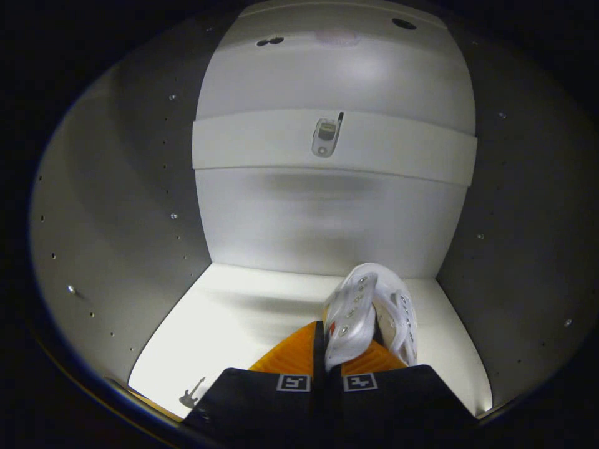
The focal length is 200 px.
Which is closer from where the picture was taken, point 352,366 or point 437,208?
point 352,366

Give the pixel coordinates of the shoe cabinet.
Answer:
(131,206)

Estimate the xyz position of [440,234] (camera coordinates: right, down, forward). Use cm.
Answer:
(17.5, 1.2, 21.1)

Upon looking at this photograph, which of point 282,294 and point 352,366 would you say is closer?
point 352,366

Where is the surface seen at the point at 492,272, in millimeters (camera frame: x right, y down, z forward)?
(175, 50, 120)

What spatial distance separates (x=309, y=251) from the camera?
25.5 centimetres

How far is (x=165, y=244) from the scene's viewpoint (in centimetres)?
20.1

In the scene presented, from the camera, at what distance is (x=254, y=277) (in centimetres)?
25.9

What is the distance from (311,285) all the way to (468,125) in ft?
0.99

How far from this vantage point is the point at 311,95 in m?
0.18

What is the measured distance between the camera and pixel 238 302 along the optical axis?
0.21 metres

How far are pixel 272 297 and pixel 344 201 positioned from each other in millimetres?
148

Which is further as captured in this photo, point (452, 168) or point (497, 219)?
point (452, 168)

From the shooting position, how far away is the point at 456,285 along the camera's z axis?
178mm

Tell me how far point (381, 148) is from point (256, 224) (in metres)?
0.18

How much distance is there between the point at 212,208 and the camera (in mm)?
254

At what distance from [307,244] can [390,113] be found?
201 mm

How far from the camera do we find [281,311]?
0.20 m

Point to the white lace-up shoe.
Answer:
[371,311]
